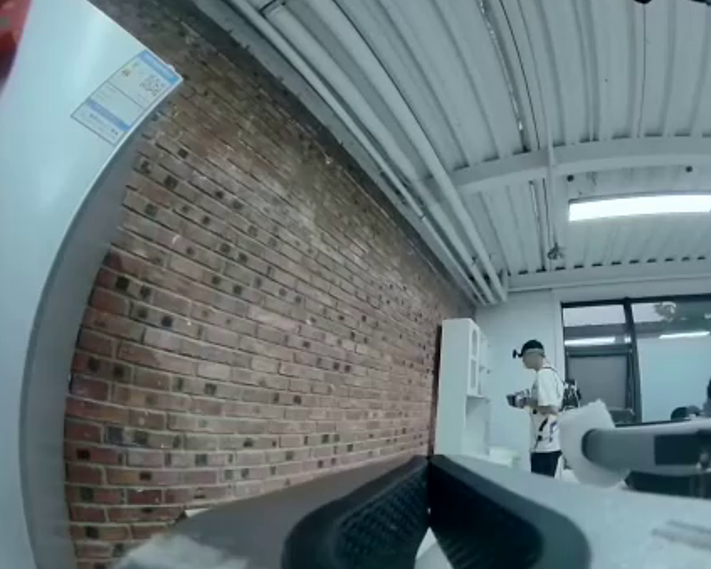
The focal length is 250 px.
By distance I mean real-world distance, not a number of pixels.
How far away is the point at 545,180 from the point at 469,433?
2.218 meters

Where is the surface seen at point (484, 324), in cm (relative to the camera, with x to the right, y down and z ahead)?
(161.5, 47.6, 287.4)

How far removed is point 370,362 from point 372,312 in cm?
28.9

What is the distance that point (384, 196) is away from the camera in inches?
68.94

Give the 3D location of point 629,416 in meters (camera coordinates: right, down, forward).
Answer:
(2.938, 1.382, 1.501)

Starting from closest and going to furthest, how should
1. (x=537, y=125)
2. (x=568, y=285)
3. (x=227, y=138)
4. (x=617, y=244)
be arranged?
(x=227, y=138), (x=537, y=125), (x=617, y=244), (x=568, y=285)

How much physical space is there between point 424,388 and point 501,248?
1770mm

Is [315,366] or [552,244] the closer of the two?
[315,366]

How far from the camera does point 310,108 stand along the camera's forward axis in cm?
130.1

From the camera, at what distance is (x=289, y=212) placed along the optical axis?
113.7 centimetres

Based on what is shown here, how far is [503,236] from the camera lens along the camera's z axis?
7.577 feet

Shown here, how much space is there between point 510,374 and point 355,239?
2362 mm

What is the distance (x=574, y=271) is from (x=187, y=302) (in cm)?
345.5

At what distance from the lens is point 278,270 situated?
105.5 cm

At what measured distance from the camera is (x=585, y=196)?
59.41 inches

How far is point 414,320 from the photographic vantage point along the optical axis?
1.809m

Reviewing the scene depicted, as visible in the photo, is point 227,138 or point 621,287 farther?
point 621,287

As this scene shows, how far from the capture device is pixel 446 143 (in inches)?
64.90

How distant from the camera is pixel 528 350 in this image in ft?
5.624

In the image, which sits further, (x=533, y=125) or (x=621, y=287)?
(x=621, y=287)

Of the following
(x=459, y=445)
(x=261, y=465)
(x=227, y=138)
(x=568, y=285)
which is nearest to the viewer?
(x=261, y=465)

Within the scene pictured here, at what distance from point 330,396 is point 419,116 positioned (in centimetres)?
175.4

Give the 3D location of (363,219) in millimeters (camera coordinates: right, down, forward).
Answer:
(43, -388, 1531)
